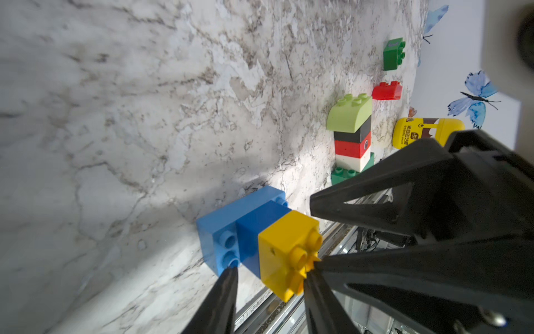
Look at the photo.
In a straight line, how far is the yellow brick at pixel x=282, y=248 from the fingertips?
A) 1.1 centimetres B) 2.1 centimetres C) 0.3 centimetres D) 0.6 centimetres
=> B
